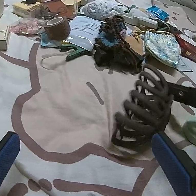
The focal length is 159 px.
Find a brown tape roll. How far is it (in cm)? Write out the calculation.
Location: (57, 29)
Edges: (46, 34), (69, 24)
Apparent size = sqrt((69 - 46)**2 + (34 - 24)**2) = 25 px
Physical size ~ 4.3 cm
Depth = focal length * physical size / apparent size = 159 * 4.3 / 25 = 27.3 cm
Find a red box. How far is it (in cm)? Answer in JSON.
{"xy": [190, 48], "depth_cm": 34.8}
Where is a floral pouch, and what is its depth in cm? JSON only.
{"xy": [162, 48], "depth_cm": 30.6}
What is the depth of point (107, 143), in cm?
17.1
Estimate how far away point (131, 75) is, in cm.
25.2
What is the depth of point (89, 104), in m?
0.202
